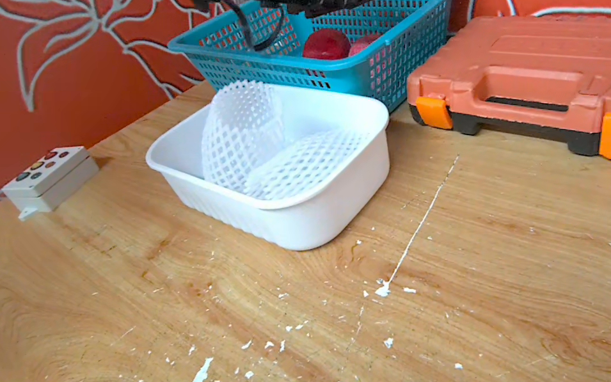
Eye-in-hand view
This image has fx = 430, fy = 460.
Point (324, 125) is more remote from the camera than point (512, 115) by 10.5 cm.
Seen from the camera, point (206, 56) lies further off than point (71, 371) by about 22.5 cm.
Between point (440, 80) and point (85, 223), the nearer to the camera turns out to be point (440, 80).
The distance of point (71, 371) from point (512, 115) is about 42.3 cm.
